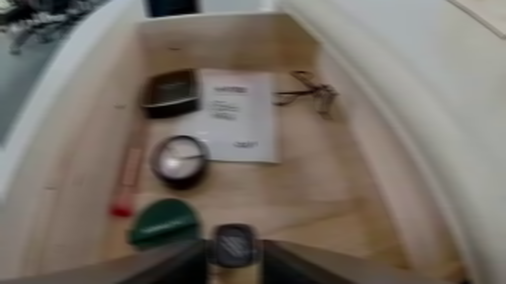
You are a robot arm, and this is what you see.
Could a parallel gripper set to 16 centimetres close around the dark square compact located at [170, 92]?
Yes.
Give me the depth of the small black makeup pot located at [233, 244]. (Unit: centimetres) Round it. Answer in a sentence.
The image puts the small black makeup pot located at [233, 244] at a depth of 10 centimetres.
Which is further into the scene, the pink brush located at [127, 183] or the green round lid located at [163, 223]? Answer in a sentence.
Of the pink brush located at [127, 183] and the green round lid located at [163, 223], the one with the larger depth is the pink brush.
